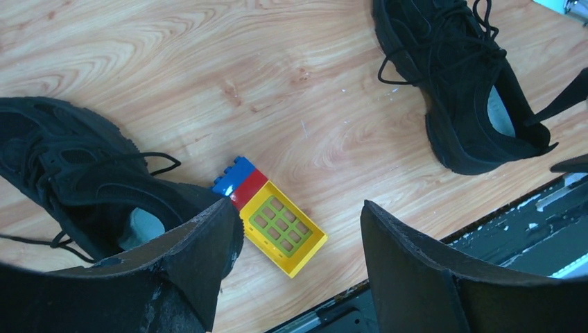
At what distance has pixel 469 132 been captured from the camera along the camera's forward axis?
0.335 metres

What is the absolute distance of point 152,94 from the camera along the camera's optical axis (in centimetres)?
34.7

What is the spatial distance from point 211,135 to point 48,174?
161mm

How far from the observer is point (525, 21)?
423mm

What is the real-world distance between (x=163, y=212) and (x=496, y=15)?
0.493 m

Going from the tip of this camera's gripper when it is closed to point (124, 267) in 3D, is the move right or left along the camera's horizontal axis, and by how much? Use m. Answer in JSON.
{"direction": "left", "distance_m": 0.038}

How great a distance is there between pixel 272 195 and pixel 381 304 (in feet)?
0.874

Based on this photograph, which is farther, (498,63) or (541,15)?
(541,15)

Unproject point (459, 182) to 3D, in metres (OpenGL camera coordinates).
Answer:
(0.221, -0.018, -0.412)

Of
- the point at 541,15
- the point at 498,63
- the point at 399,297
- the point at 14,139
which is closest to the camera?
the point at 399,297

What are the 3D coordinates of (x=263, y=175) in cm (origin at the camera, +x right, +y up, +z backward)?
(-4.1, -0.7, -33.7)

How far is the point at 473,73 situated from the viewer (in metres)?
0.303

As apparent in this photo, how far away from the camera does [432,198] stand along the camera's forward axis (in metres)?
0.406

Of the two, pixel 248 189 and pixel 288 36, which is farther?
pixel 288 36

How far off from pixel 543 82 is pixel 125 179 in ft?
1.797

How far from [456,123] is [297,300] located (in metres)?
0.287

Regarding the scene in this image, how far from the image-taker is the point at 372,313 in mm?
393

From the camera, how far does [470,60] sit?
305 millimetres

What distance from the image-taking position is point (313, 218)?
1.247 feet

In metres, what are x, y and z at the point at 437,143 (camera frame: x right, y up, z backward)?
(0.180, 0.033, -0.391)

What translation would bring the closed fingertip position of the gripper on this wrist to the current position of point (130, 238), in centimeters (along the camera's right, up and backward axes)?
(-15.5, -4.7, -12.7)

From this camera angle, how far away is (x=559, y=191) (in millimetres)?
439

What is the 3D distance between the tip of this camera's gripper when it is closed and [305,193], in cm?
22.9

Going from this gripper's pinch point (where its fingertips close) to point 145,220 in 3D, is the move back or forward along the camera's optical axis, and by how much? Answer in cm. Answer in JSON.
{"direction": "forward", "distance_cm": 12.6}

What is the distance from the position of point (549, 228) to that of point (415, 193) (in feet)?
0.727

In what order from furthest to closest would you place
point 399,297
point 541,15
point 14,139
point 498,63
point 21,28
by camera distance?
point 541,15, point 21,28, point 498,63, point 14,139, point 399,297

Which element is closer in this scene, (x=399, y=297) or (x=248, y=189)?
(x=399, y=297)
